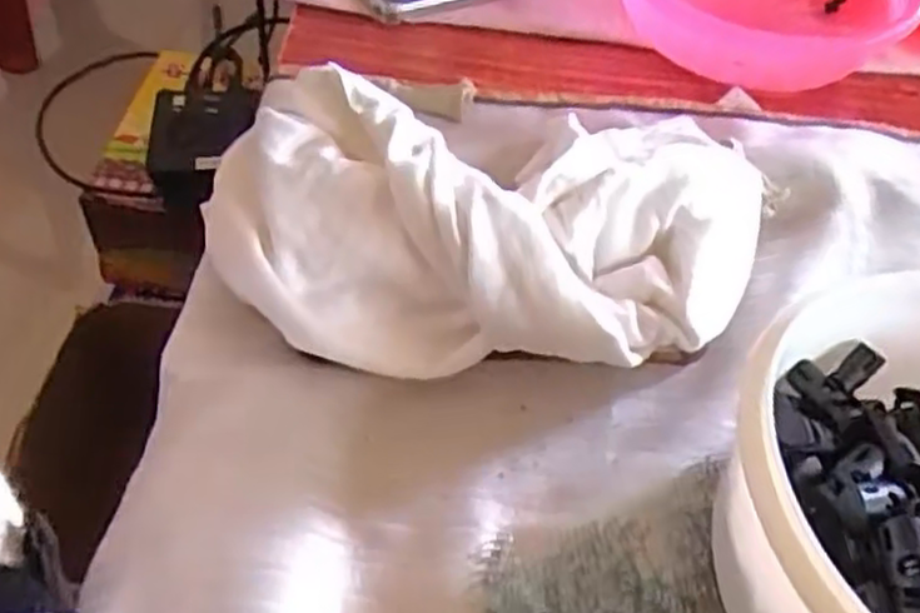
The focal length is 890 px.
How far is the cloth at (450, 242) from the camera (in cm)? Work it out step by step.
Endpoints: (204, 203), (748, 284)
Actual span ≈ 22.1 cm
Span in the image = √((748 - 204)² + (284 - 203)²) = 550 px
Distance = focal length × actual span / span in the image = 890 × 22.1 / 550 = 35.8 cm
